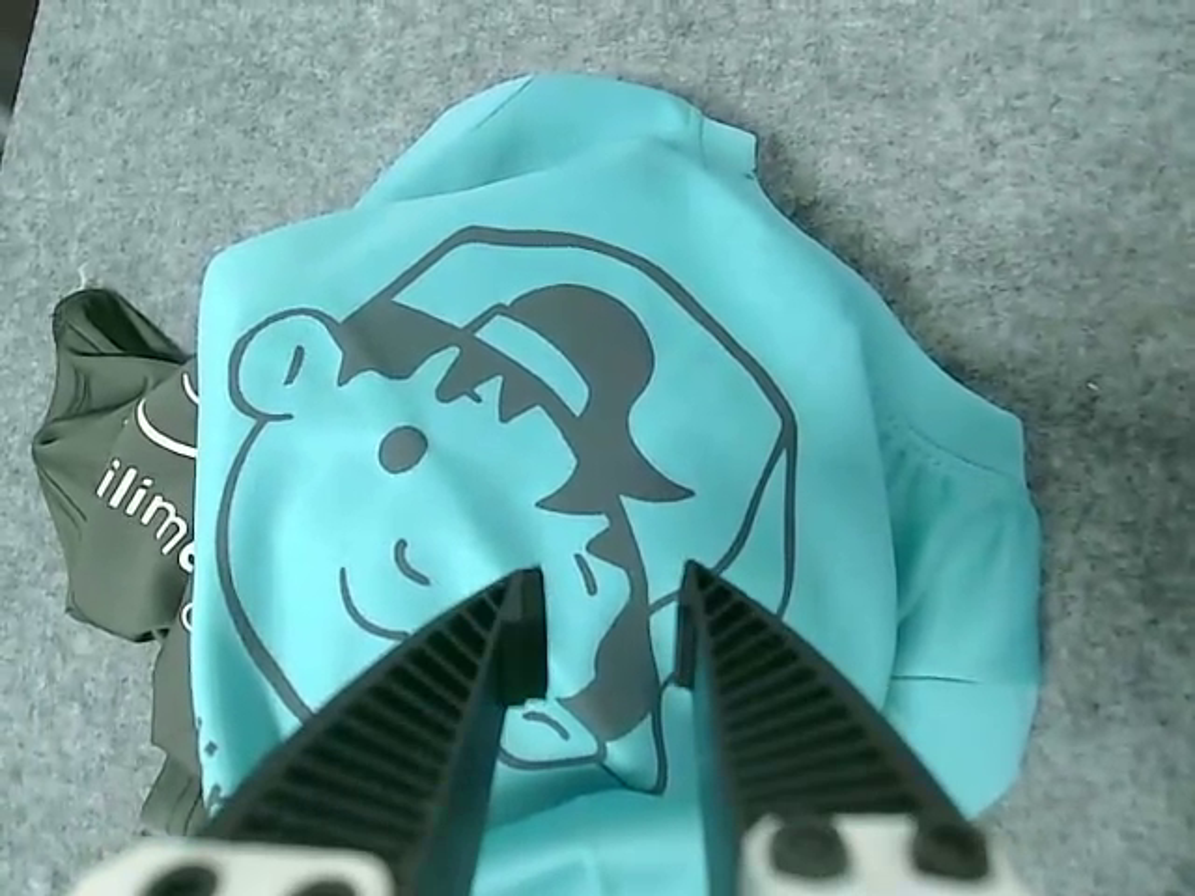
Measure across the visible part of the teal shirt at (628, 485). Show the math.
Actual size ≈ 20.0 cm
Opposite edges: (196, 485), (1026, 485)
Size in the image = 1026 - 196 = 830 px
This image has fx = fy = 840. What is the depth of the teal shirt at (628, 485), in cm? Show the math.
Depth = focal length · actual size / size in the image = 840 · 20.0 / 830 = 20.2 cm
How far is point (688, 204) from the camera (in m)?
0.212
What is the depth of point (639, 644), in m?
0.180
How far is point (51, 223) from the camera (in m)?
0.367
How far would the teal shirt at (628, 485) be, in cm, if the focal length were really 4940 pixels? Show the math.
Depth = focal length · actual size / size in the image = 4940 · 20.0 / 830 = 119.0 cm
